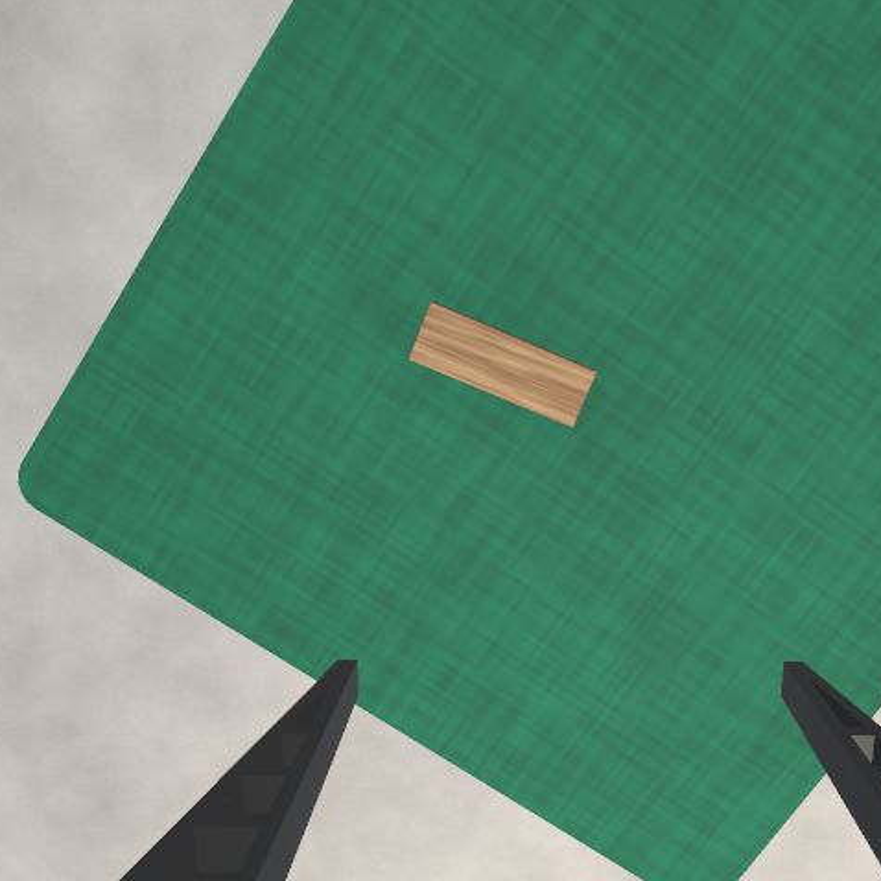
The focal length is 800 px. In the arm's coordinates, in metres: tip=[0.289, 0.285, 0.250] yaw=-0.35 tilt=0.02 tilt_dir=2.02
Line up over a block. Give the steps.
Block: at (502, 364)
Spot straight below the gripper: (554, 474)
Error right in the picture ~ -0.022 m
Error up in the picture ~ 0.047 m
Picture right, in the arm's axes = (cos(yaw), sin(yaw)) = (cos(-0.35), sin(-0.35)) = (0.939, -0.343)
Picture up, in the arm's axes = (-sin(yaw), cos(yaw)) = (0.343, 0.939)
Move = error right * picture right + error up * picture up = -0.022 * (0.939, -0.343) + 0.047 * (0.343, 0.939) = (-0.005, 0.052) m
Target = tip + move = (0.289, 0.285) + (-0.005, 0.052) = (0.284, 0.337) m
Length of the move = sqrt((-0.005)**2 + 0.052**2) = 0.052 m
Already lined up (within 0.02 m)? 0.052 >= 0.02, so no
